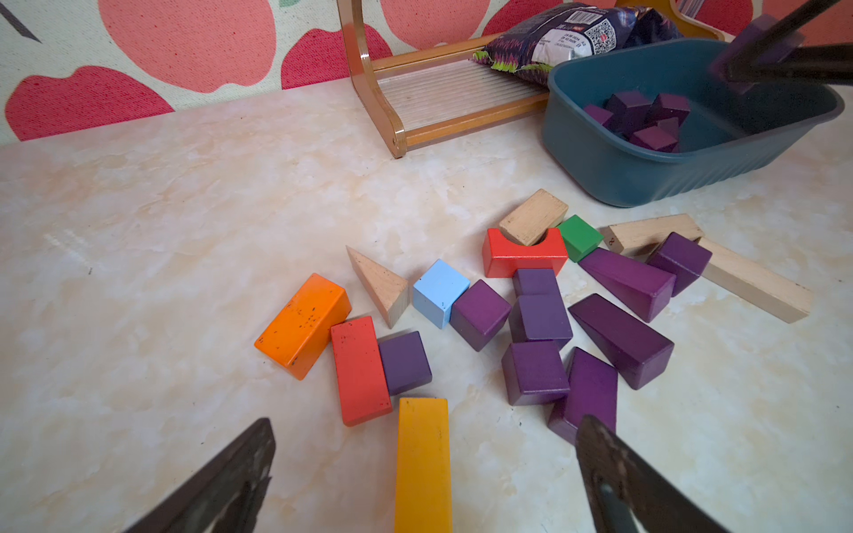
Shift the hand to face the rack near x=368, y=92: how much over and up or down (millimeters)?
60 mm left, 94 mm up
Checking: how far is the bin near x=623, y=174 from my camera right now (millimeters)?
255 mm
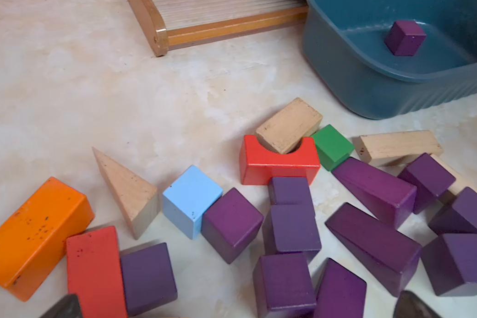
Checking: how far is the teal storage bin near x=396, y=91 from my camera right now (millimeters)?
272 mm
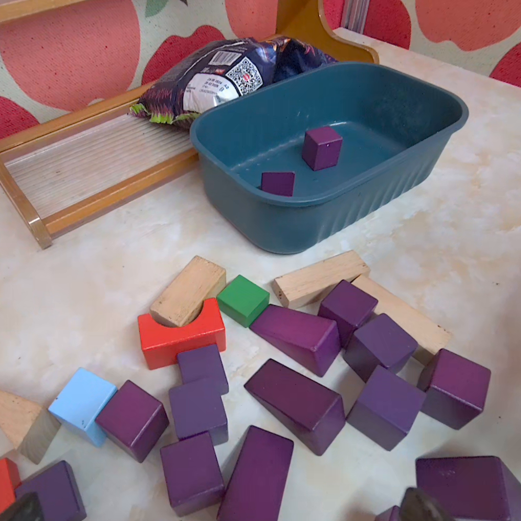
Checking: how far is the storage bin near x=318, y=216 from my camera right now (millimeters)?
276 mm
